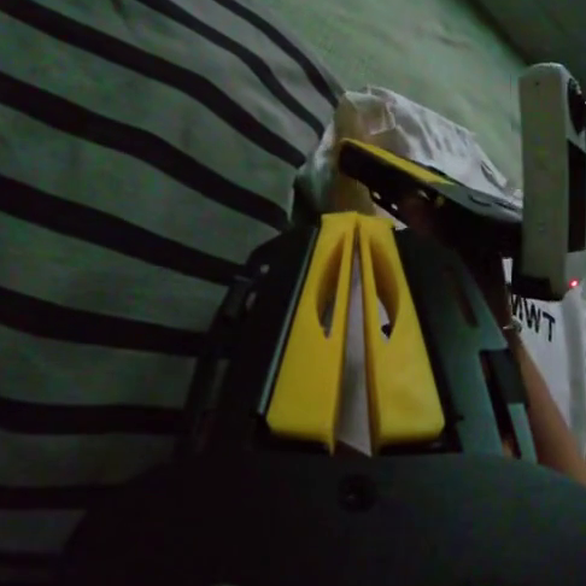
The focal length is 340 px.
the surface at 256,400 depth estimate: 72 mm
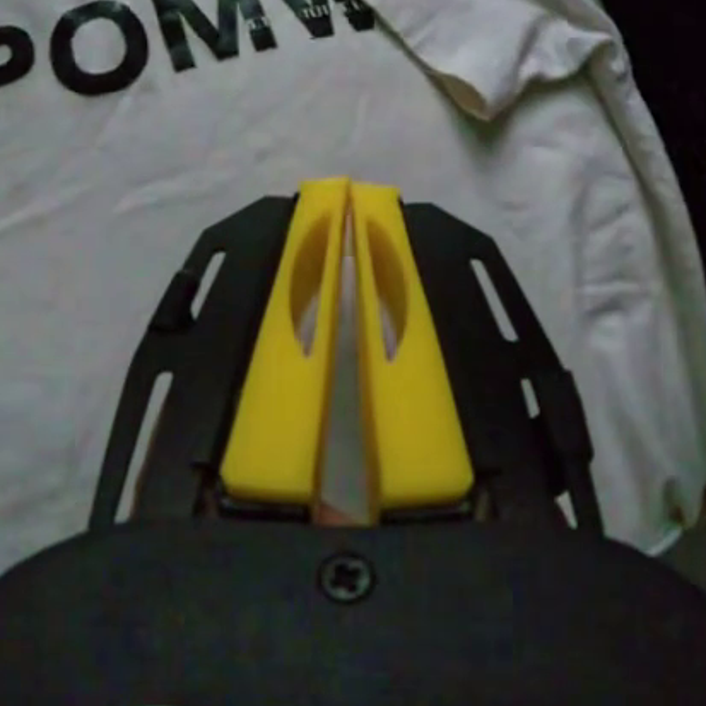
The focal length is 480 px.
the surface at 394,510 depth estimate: 71 mm
